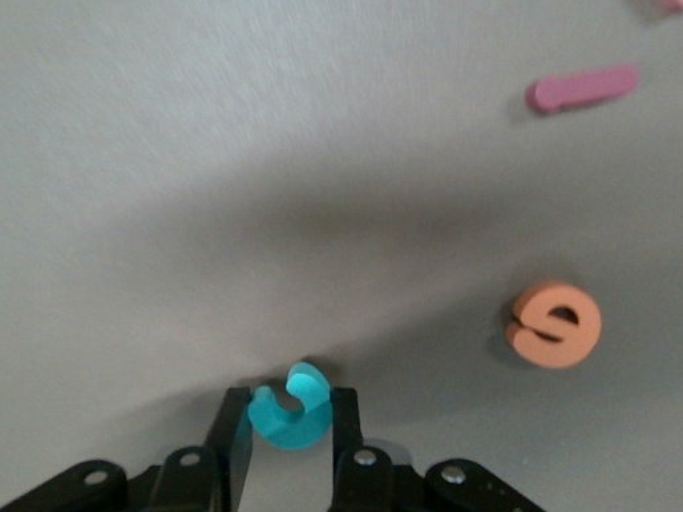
Query: Measure the width of the orange letter from the image. (Unit: millimetres) Leave out the unit.
Result: 26
